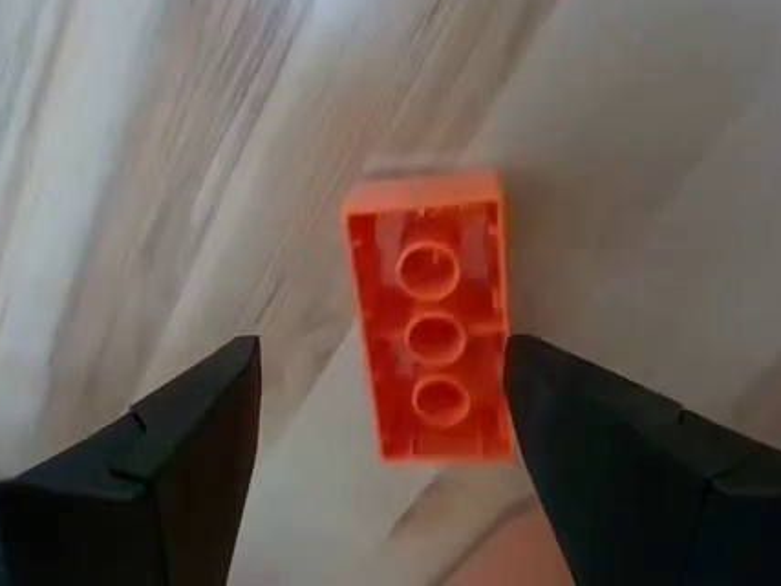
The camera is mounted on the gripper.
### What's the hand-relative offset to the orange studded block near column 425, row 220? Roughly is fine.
1 centimeter to the right / 2 centimeters up / 2 centimeters forward

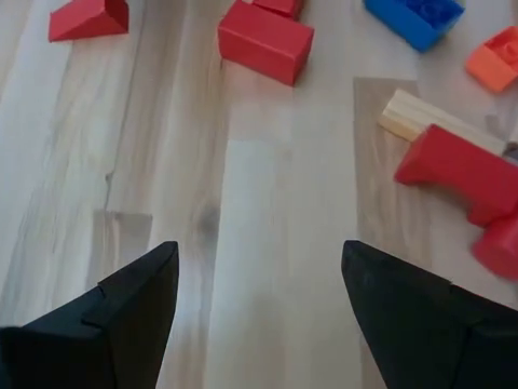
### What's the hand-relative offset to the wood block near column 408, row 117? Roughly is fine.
11 centimeters to the right / 3 centimeters up / 14 centimeters forward

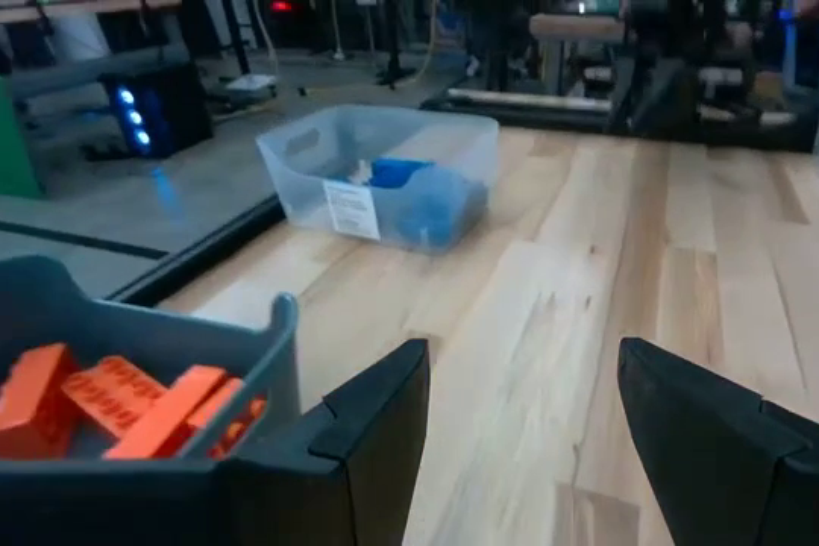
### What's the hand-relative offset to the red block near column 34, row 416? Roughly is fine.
23 centimeters to the left / 9 centimeters down / 10 centimeters forward

